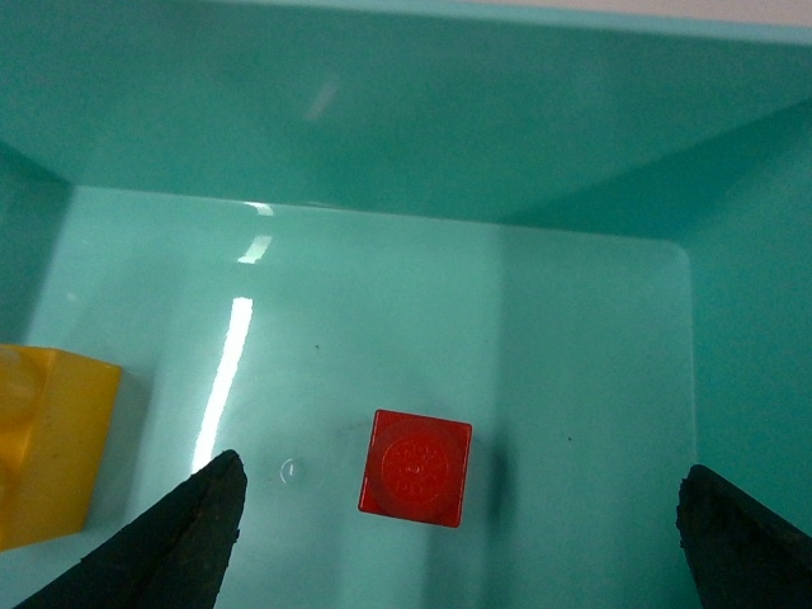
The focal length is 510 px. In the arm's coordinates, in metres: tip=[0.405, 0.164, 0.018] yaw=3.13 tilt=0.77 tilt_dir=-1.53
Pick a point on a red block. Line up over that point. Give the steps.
Red block: pixel (415, 467)
Spot straight below the gripper: (451, 434)
Offset right in the picture ~ -0.010 m
Offset up in the picture ~ -0.009 m
Picture right, in the arm's axes = (cos(yaw), sin(yaw)) = (cos(3.13), sin(3.13)) = (-1.000, 0.012)
Picture up, in the arm's axes = (-sin(yaw), cos(yaw)) = (-0.012, -1.000)
Move = offset right * picture right + offset up * picture up = -0.010 * (-1.000, 0.012) + (-0.009) * (-0.012, -1.000) = (0.010, 0.009) m
Goal = tip + move = (0.405, 0.164) + (0.010, 0.009) = (0.415, 0.173) m
Length of the move = sqrt(0.010**2 + 0.009**2) = 0.013 m
Lined up already (within 0.02 m)? 0.013 < 0.02, so yes
